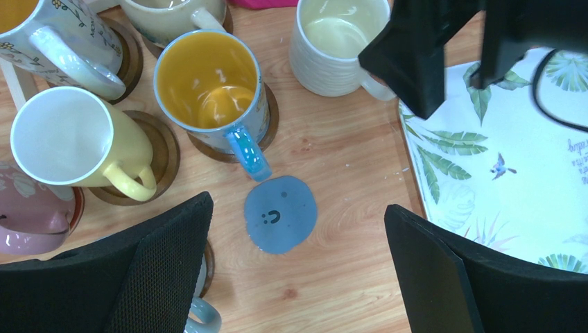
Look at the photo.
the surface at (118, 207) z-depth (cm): 34
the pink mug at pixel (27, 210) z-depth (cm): 26
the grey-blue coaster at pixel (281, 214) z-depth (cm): 35
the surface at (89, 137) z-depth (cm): 31
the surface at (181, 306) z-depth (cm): 11
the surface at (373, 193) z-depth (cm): 35
